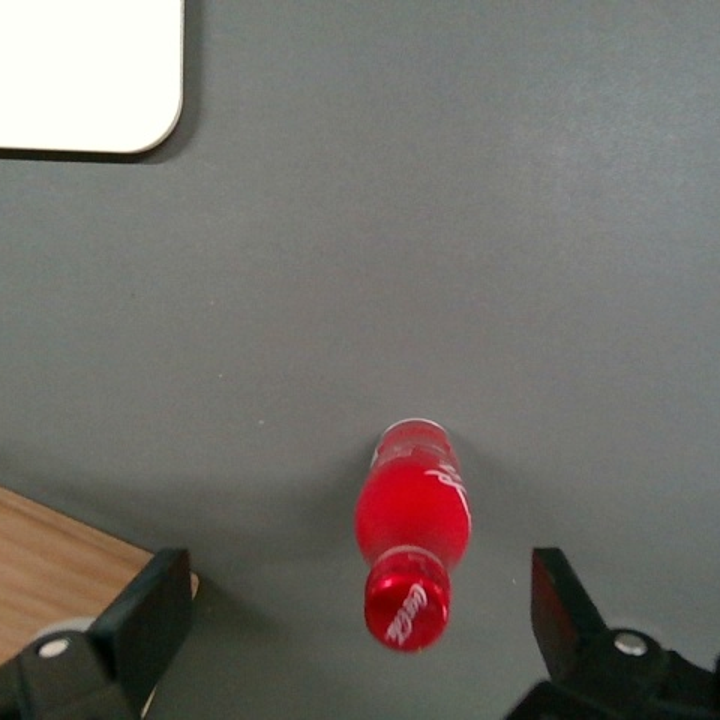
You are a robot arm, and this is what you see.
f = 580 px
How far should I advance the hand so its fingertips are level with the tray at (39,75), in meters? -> 0.215 m
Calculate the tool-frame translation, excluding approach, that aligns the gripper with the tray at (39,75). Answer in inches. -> 8.0 in left, 7.8 in up
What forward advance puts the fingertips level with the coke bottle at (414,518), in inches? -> 2.8 in
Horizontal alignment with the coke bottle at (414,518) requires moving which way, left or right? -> right
